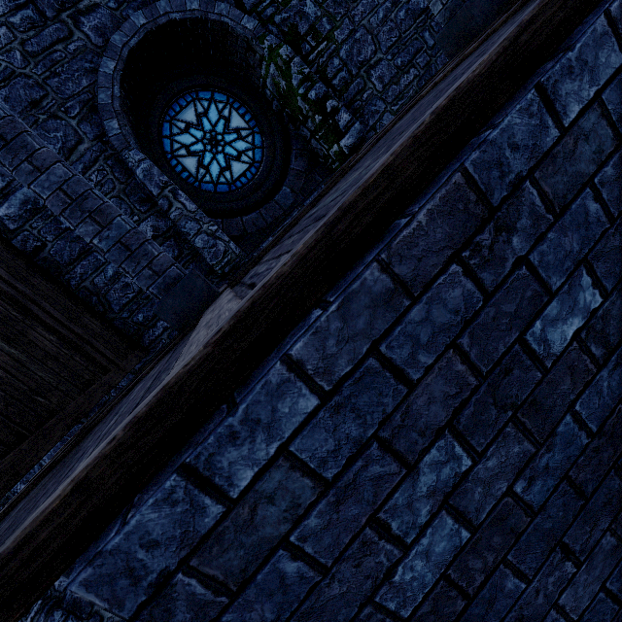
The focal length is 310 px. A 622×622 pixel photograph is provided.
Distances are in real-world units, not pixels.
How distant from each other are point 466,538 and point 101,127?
670cm

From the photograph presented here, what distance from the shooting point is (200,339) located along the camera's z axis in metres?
1.04

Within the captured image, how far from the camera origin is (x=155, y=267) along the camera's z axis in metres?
2.92

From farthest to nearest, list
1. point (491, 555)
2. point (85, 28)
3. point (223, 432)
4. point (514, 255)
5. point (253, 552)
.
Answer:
point (85, 28) → point (491, 555) → point (514, 255) → point (253, 552) → point (223, 432)

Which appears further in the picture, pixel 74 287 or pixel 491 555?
pixel 74 287

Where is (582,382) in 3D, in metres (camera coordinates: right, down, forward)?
(0.99, 0.26, 1.13)

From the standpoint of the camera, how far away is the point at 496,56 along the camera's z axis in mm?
1001

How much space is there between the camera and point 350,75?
602cm

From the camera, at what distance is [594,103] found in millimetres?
1022

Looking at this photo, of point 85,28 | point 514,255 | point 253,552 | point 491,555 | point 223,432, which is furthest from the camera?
point 85,28

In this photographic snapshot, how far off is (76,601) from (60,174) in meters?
7.26

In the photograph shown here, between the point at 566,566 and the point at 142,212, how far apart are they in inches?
245

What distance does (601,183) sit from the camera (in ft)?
3.49

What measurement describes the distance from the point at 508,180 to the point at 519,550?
4.24 ft

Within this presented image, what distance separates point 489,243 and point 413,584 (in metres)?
1.12

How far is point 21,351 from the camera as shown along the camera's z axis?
3010 mm

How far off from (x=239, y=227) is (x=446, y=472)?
631 centimetres

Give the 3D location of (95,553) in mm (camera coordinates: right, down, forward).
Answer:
(-519, 584, 750)

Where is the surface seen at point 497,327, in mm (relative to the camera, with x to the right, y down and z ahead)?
(600, 52, 1003)

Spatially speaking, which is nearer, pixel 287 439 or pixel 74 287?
pixel 287 439

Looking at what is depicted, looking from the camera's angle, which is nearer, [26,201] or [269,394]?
[269,394]

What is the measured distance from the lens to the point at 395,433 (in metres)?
0.94

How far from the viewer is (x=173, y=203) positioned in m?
5.18
